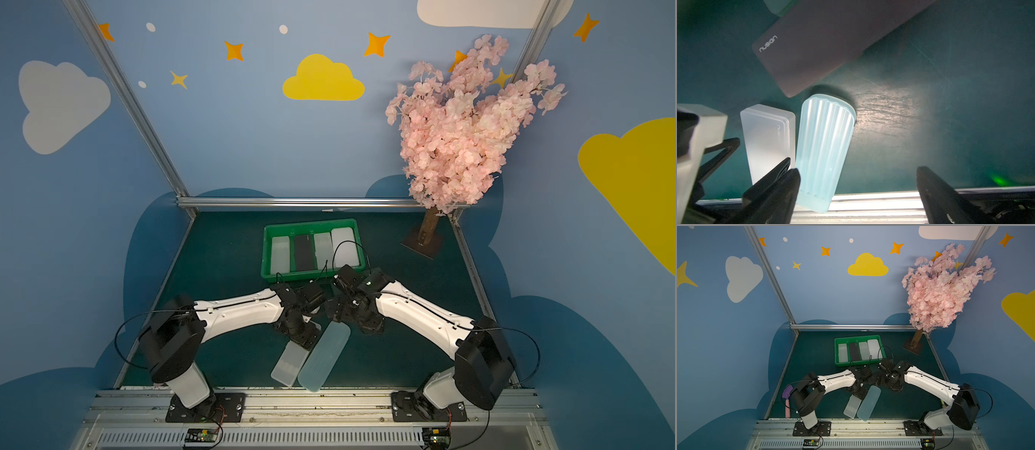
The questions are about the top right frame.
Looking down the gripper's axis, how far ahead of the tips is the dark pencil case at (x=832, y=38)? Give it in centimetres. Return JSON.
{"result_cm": 8.5}
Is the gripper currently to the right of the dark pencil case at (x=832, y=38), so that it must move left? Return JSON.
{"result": true}
